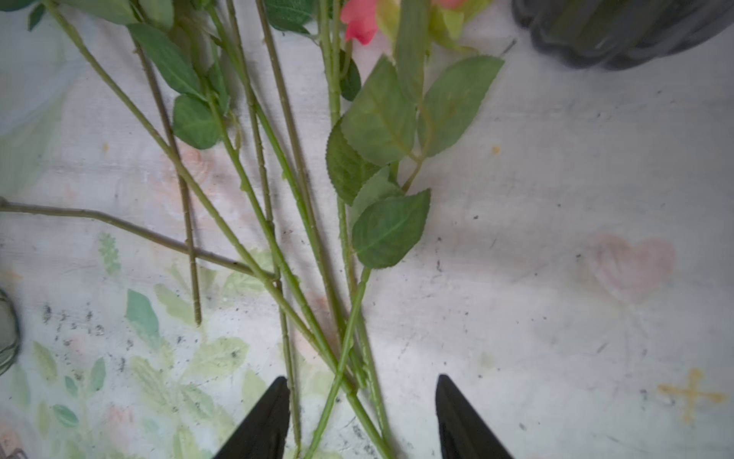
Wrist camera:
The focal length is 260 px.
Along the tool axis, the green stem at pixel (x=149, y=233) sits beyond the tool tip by 5.1 inches.
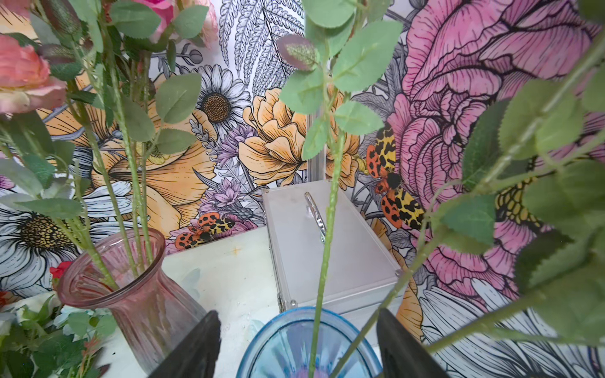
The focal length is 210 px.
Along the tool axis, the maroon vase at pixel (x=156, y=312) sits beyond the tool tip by 4.4 inches.
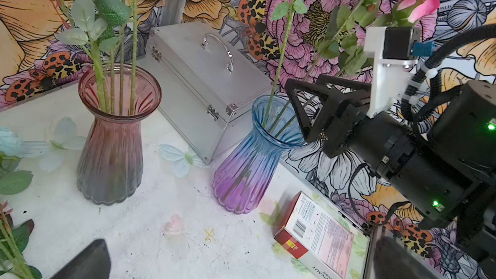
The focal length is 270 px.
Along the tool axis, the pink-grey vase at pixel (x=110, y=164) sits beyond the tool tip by 10.0 inches.
